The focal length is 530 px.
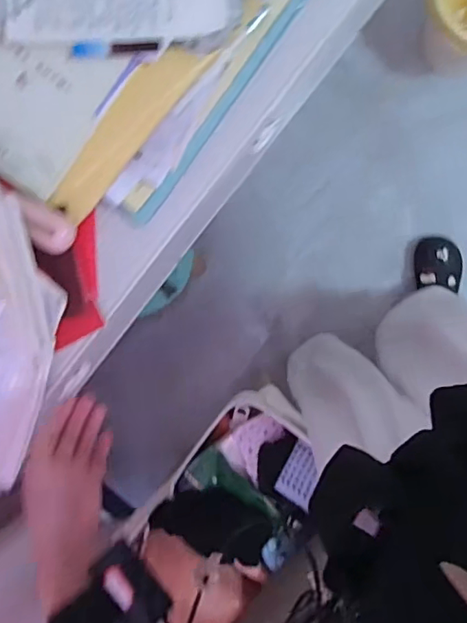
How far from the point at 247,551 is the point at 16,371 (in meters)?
0.541

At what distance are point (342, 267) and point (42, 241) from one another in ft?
2.896

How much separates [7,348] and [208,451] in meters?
0.413

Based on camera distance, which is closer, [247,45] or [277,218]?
[247,45]

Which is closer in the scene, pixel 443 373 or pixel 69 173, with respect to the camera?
pixel 69 173

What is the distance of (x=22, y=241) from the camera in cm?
58.7

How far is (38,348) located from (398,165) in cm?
104.0

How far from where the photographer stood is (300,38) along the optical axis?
0.622m

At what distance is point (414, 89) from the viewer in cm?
128.3

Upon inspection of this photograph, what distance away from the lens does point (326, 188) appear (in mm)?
1277

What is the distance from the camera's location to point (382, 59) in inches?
48.33

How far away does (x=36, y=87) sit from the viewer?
592mm

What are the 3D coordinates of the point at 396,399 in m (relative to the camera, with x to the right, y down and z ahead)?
(0.218, 0.115, 0.707)

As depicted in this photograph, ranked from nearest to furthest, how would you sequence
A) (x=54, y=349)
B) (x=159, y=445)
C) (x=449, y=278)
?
(x=54, y=349) → (x=449, y=278) → (x=159, y=445)

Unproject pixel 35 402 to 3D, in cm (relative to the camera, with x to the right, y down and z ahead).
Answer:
(-23.1, 10.4, 65.7)

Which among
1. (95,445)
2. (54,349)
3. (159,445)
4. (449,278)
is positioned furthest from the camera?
(159,445)

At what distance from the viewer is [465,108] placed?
1.321 m

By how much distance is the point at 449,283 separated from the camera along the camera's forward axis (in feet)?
4.021

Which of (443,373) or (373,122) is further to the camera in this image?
(373,122)

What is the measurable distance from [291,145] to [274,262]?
0.975 feet

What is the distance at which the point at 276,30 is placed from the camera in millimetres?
600

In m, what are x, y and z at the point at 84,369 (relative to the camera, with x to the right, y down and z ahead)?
(-0.209, 0.079, 0.780)

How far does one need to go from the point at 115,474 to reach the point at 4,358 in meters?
0.960
